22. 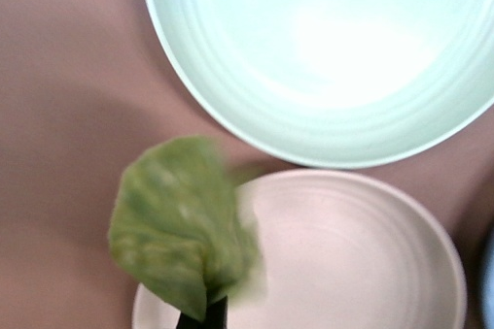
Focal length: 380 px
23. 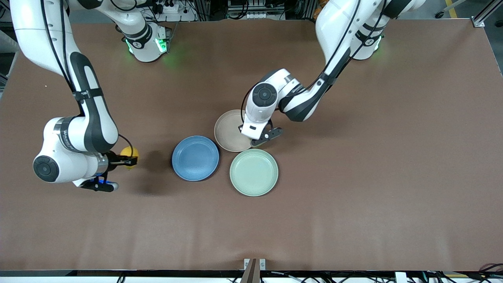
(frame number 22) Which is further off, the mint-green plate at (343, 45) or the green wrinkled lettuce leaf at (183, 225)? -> The mint-green plate.
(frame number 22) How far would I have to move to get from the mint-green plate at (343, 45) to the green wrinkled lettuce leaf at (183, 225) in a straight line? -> 5.1 inches.
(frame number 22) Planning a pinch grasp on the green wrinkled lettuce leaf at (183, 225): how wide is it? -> 2.4 inches.
